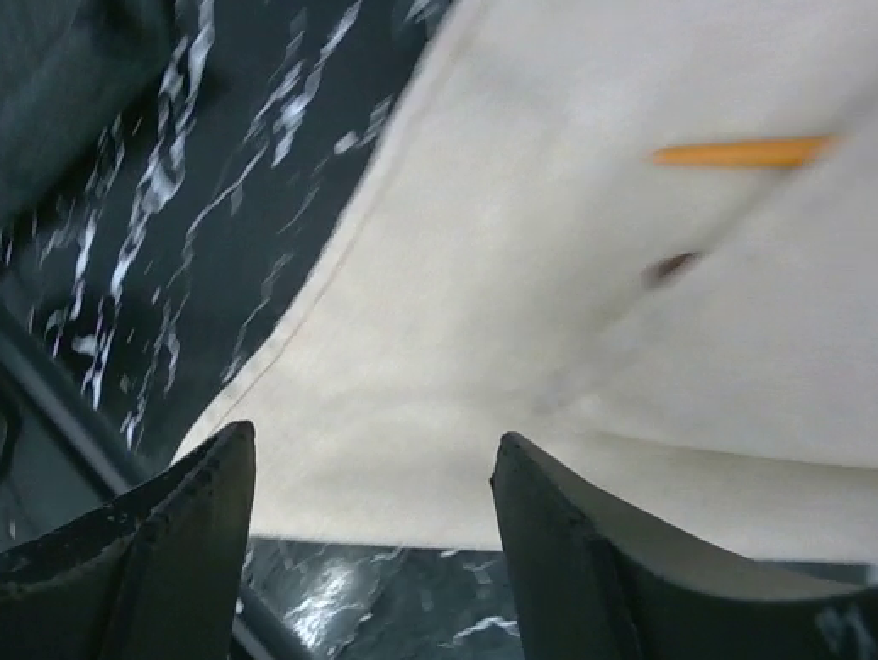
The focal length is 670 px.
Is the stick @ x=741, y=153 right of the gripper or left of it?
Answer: right
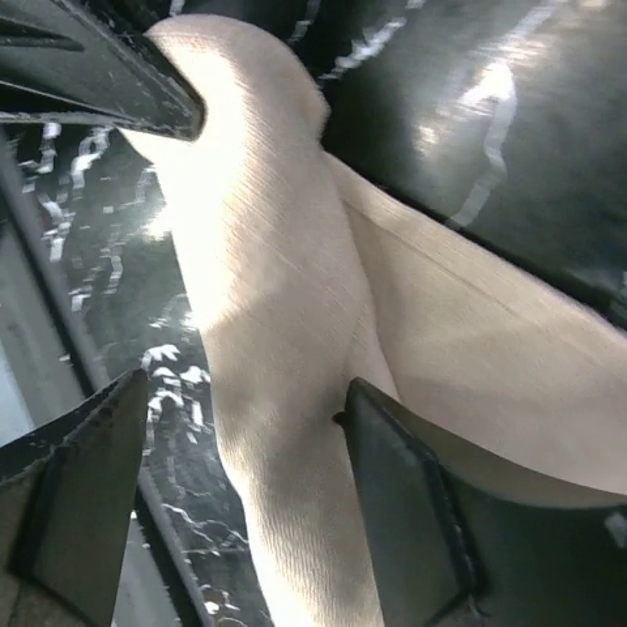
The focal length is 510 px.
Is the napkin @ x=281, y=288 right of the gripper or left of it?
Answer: right
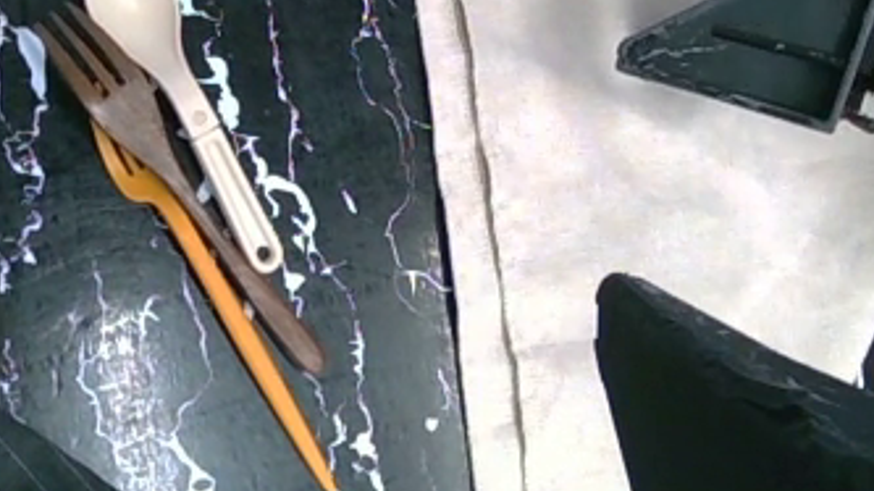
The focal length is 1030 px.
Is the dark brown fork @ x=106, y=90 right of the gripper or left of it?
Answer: left
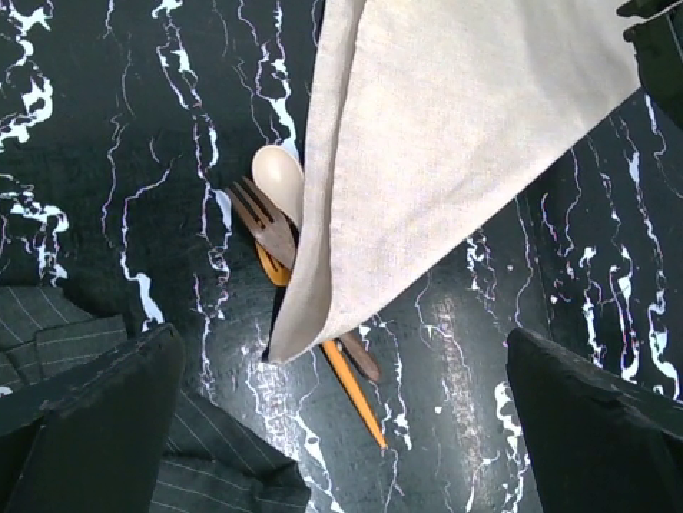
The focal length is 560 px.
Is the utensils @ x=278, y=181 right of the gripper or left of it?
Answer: left
